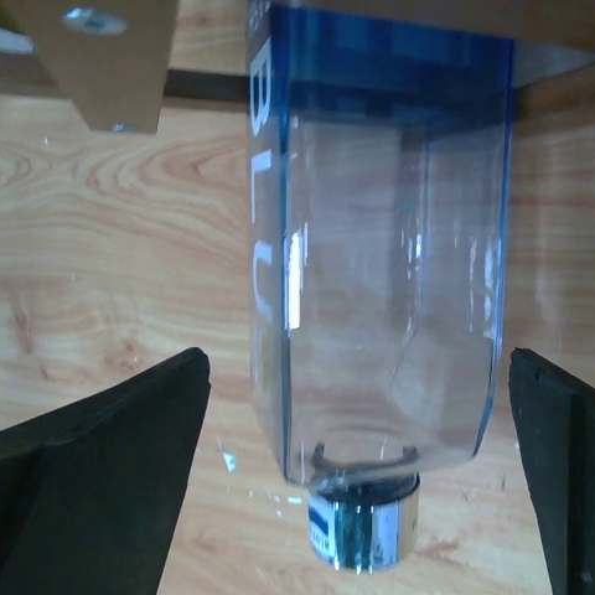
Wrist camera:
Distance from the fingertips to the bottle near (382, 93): 3 inches.
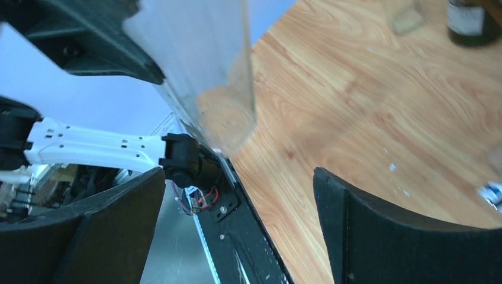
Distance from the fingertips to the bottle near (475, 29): 16 inches.
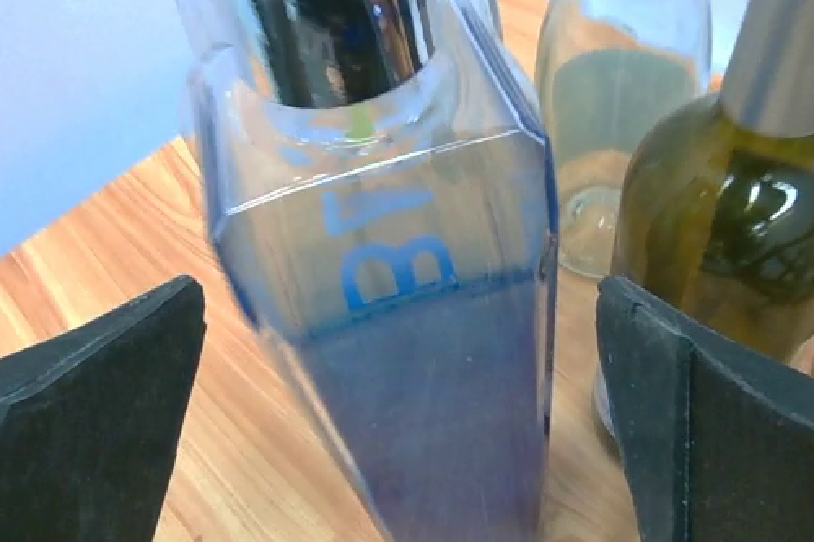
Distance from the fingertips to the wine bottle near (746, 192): 4 inches.
